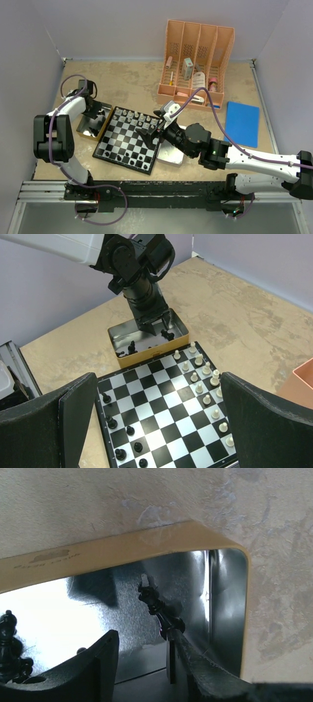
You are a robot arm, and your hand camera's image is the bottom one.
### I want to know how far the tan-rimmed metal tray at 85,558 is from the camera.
11.1 cm

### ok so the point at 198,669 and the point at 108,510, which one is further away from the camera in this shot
The point at 108,510

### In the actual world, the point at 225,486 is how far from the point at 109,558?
9.3 cm

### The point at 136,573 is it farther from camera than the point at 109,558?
Yes

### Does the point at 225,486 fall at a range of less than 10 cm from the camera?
No

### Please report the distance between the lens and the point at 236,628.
14.5 cm

